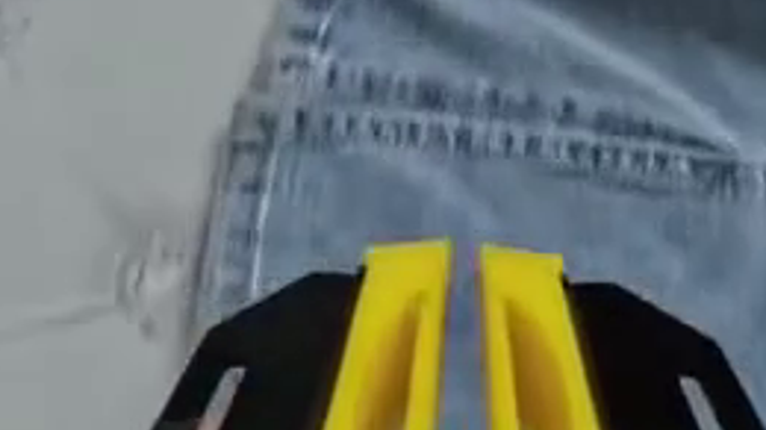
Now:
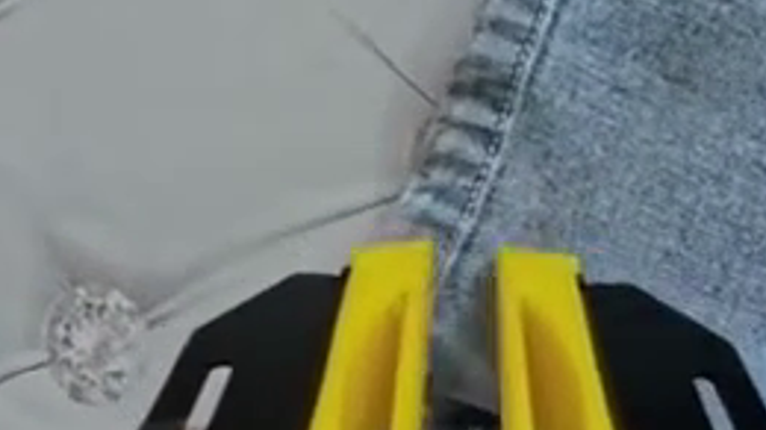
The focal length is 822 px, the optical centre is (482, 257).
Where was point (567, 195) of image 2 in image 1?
hidden
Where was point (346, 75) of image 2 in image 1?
[65, 220]
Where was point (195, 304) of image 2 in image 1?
out of view
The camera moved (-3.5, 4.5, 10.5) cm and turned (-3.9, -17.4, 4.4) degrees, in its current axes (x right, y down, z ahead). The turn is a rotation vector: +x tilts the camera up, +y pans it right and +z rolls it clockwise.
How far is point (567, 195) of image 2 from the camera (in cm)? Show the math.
Same point in image 1: hidden, so can't triangulate
Estimated depth ≈ 33.0 cm
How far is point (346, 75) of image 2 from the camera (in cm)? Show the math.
Same point in image 1: (65, 220)
Lens distortion: too large to triangulate
Estimated depth ≈ 37.4 cm
